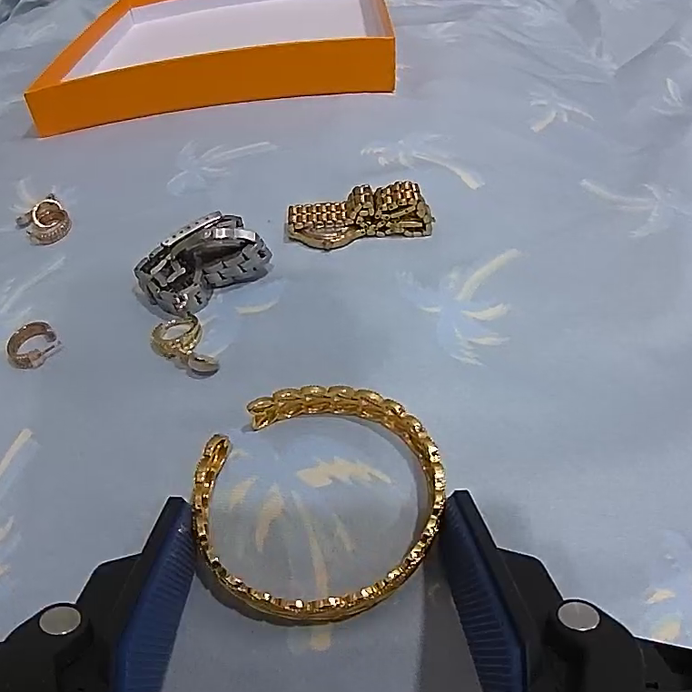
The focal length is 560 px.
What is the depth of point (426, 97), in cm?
26.0
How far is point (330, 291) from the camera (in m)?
0.175
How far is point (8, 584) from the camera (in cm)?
11.9
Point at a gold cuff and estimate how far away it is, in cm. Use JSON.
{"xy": [293, 402], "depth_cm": 14.5}
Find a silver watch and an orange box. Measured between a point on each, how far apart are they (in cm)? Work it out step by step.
Silver watch: at (212, 254), depth ≈ 17.0 cm
Orange box: at (303, 29), depth ≈ 33.5 cm
Offset across the image ≈ 20.0 cm
Depth offset = 33.5 - 17.0 = 16.5 cm
Distance = sqrt(offset across the image^2 + depth offset^2) = sqrt(20.0^2 + 16.5^2) = 25.9 cm
